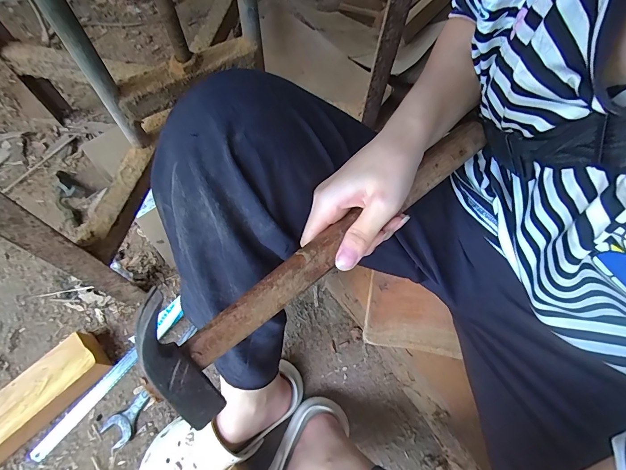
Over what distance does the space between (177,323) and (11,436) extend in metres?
0.253

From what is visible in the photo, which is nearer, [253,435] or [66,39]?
[66,39]

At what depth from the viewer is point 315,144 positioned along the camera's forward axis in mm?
269

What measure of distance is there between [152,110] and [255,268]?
316 millimetres

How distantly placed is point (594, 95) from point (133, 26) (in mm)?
1078

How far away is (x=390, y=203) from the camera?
239 mm

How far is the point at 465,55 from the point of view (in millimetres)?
306

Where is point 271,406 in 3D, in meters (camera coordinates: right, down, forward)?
(-0.057, 0.235, 0.450)

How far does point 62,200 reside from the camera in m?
0.658

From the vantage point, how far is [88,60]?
1.199 feet

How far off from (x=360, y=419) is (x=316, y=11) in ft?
3.447

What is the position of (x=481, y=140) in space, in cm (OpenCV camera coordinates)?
(17.8, -10.0, 34.8)

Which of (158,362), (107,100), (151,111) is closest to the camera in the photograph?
(158,362)

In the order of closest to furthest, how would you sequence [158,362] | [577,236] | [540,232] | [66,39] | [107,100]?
[158,362]
[577,236]
[540,232]
[66,39]
[107,100]

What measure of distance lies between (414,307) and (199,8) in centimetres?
96.7

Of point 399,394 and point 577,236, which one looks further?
point 399,394

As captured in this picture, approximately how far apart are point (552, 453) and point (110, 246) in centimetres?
57.8

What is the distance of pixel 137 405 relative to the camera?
50.7 centimetres

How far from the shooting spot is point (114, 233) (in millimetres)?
457

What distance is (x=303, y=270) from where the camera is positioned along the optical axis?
0.241m

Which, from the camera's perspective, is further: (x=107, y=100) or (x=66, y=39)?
(x=107, y=100)

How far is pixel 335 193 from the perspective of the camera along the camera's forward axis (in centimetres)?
25.3

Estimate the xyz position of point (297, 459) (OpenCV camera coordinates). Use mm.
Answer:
(-20, 285, 419)
